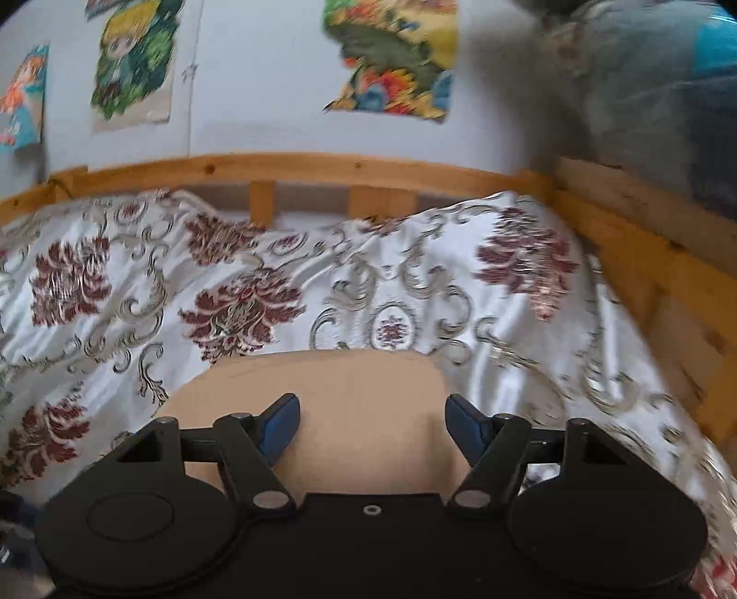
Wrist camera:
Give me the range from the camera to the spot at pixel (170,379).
approx. 33.2cm

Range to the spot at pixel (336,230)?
approx. 58.3cm

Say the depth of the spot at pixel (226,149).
approx. 60.1cm

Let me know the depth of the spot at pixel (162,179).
approx. 55.9cm

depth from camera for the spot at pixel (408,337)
approx. 38.9cm

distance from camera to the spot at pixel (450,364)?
approx. 33.9cm

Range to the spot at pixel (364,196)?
approx. 59.3cm

